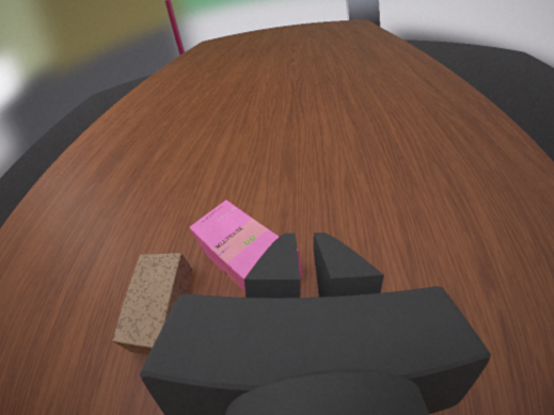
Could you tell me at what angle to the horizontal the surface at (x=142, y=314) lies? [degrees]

~0 degrees

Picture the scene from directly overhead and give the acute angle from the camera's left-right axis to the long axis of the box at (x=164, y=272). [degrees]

~90 degrees

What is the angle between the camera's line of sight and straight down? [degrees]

~46 degrees

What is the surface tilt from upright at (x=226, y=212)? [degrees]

~90 degrees

